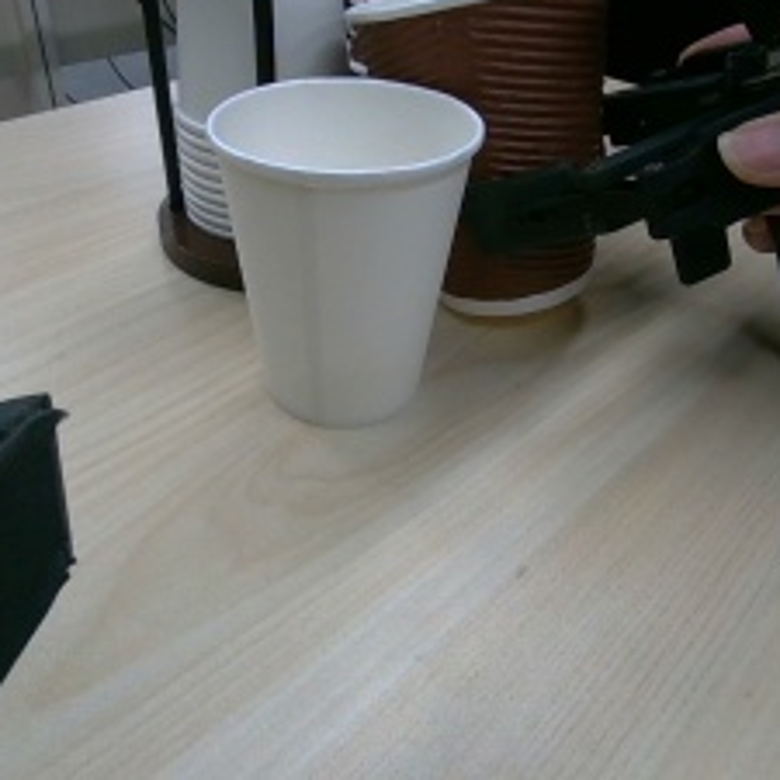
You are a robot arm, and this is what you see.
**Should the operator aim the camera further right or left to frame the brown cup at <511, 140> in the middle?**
right

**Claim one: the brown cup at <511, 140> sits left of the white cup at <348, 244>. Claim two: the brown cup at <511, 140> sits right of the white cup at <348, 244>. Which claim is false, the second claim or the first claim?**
the first claim

